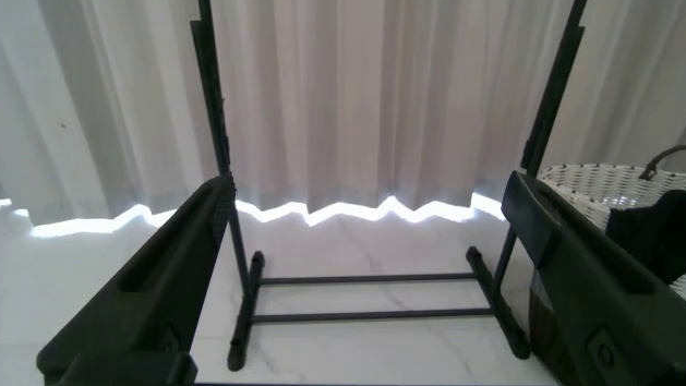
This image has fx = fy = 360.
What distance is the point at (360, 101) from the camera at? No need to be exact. 1.23m
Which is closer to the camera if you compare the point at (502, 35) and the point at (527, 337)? the point at (527, 337)
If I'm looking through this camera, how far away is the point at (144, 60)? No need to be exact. 1.13m
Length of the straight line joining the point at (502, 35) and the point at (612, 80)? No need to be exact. 0.45m
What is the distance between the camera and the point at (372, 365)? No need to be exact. 0.86m
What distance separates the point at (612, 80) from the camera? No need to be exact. 1.24m
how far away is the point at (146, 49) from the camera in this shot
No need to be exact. 1.12m
